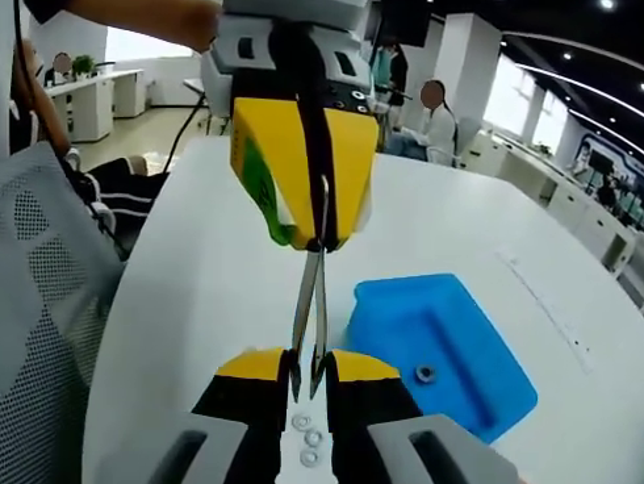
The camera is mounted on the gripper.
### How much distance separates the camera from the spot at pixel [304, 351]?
22.5cm.

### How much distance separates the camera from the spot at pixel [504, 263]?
41.5cm.

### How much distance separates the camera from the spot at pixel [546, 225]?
66.5cm.

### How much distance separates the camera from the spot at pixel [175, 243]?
29.4cm.

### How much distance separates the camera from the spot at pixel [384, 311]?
26.0cm.

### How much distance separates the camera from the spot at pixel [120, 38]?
254.0cm.

